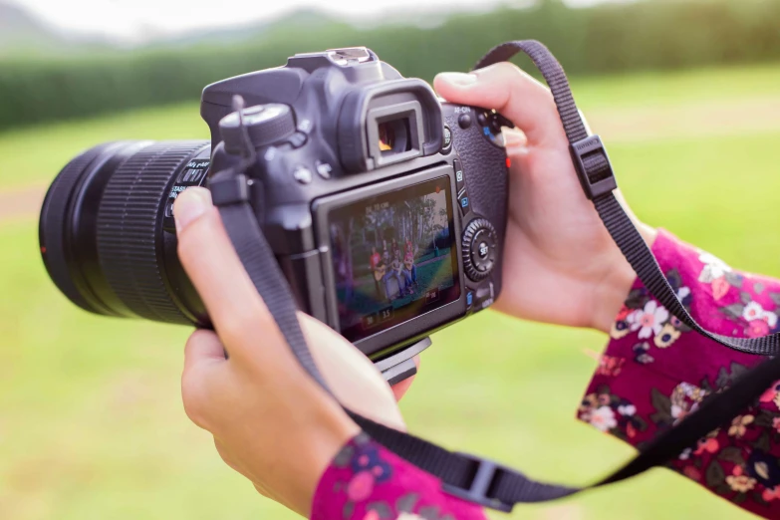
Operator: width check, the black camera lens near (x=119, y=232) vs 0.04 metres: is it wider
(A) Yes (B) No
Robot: A
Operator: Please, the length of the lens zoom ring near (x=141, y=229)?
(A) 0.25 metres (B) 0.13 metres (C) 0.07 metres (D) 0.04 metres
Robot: C
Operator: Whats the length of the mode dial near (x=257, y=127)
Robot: 0.03 metres
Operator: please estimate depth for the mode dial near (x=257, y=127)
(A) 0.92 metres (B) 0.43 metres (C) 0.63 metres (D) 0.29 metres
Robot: B
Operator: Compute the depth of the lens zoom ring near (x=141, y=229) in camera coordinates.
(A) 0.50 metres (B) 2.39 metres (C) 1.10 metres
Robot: A
